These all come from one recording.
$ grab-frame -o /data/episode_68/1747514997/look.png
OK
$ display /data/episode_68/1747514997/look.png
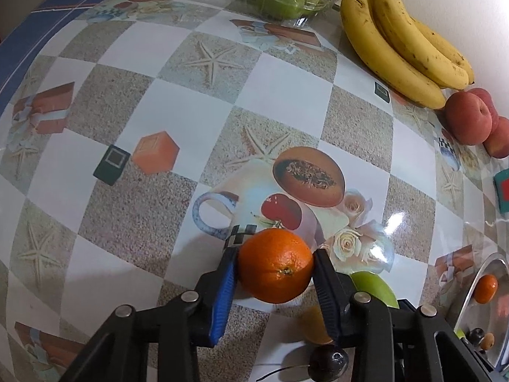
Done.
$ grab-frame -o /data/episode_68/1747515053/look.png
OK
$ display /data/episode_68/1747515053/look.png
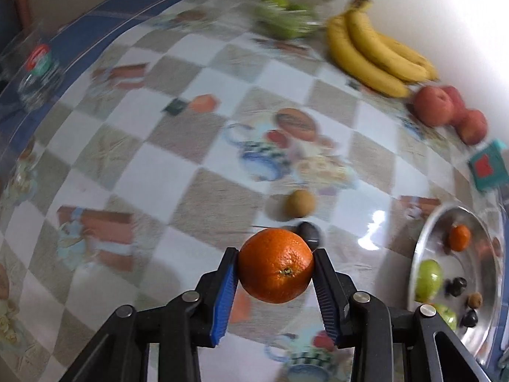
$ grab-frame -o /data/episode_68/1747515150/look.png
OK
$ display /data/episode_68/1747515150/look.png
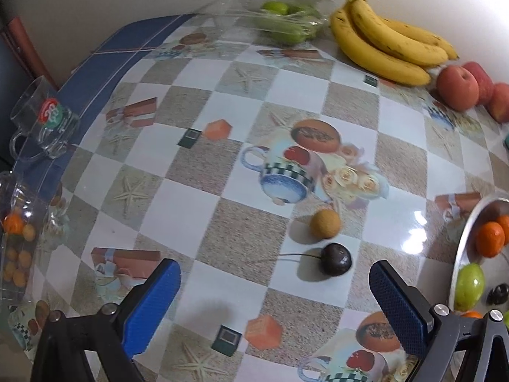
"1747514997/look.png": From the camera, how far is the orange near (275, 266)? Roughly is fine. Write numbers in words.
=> ten centimetres
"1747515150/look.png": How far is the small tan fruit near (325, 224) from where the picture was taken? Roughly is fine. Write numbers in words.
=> seventeen centimetres
